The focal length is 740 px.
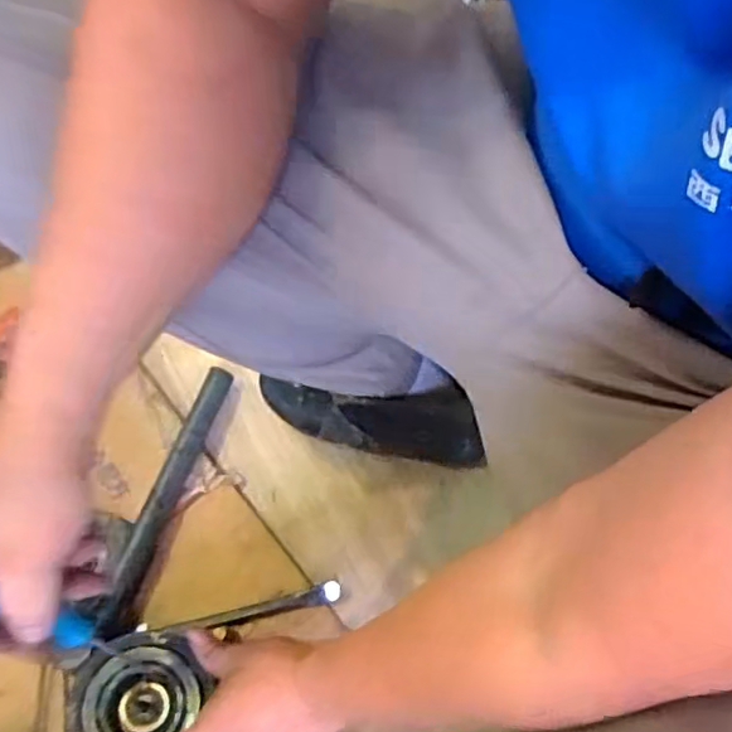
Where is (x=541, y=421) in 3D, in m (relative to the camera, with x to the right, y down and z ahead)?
(0.096, 0.032, 0.393)

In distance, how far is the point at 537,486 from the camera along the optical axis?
38.9 cm

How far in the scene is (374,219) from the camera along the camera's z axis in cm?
42.4

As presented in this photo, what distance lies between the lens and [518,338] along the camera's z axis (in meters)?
0.394

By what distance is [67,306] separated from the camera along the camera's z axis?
0.400 meters

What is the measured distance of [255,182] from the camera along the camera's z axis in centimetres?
42.9

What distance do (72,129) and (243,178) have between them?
0.078m

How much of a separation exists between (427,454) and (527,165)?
1.322 feet

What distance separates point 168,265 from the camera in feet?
1.365

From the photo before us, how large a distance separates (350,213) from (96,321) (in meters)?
0.141

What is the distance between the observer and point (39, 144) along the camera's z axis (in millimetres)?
482

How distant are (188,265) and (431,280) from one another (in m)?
0.126

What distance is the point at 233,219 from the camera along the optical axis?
1.407 ft

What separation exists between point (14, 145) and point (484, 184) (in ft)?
0.865

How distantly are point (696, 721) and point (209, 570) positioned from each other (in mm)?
587

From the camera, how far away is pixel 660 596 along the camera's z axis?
0.198 metres

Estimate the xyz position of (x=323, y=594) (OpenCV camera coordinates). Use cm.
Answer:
(-3.9, 22.5, 70.4)

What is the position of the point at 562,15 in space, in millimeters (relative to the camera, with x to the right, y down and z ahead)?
(65, -106, 255)
